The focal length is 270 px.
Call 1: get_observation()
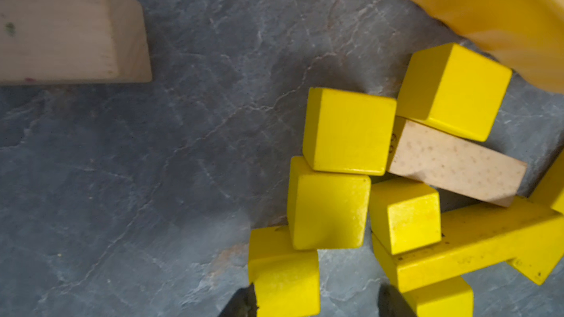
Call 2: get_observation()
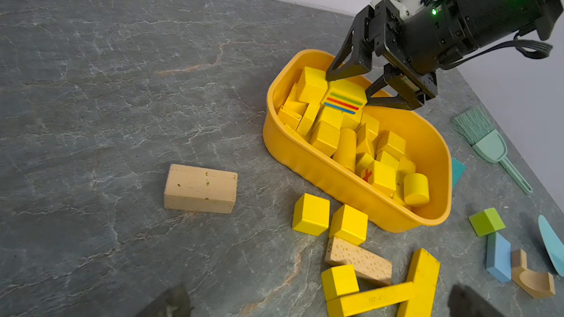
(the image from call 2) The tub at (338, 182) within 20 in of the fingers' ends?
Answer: yes
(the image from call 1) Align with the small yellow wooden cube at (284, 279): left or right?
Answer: left
